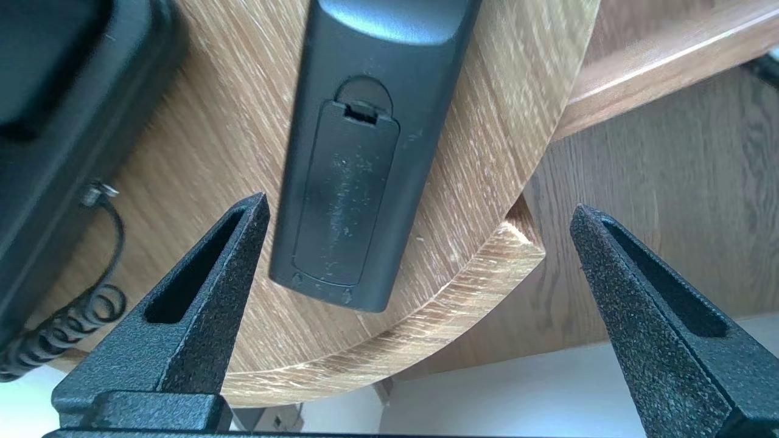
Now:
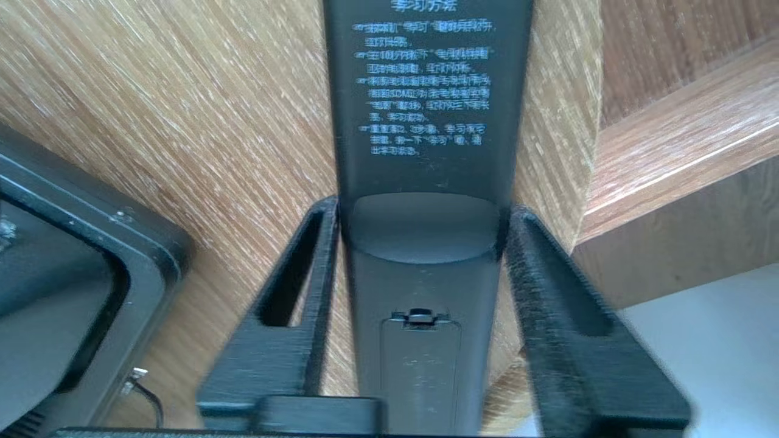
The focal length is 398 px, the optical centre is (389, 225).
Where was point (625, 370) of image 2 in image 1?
on the gripper
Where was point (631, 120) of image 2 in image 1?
[647, 41]
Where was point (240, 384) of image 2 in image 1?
on the gripper
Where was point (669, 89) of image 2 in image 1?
[687, 13]
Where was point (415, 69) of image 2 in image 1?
out of view
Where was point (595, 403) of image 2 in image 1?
on the gripper
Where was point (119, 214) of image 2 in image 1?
out of view
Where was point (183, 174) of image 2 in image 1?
out of view
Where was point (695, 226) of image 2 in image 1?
[700, 262]
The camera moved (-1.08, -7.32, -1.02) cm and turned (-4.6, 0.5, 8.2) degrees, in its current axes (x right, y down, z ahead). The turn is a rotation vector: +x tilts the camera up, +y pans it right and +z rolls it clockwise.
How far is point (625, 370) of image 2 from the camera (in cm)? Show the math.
In image 1: it moves with the camera, so can't triangulate
Depth by eye ≈ 6.9 cm
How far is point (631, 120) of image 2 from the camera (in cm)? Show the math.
In image 1: (647, 41)
Lens distortion: small
With the camera's turn undone = (647, 41) rotated by (4.6, -0.5, -8.2) degrees = (621, -35)
Parallax in y = -35 - 120 = -155 px
Pixels from centre = -35 - 225 = -260 px
Depth = (focal length * move down - pixels from centre * move ahead) / parallax = (398 * (-7.32) - (-260) * (-1.02)) / (-155) = (-2913.36 - 265.2) / (-155) = -3178.56 / (-155) = 20.5 cm
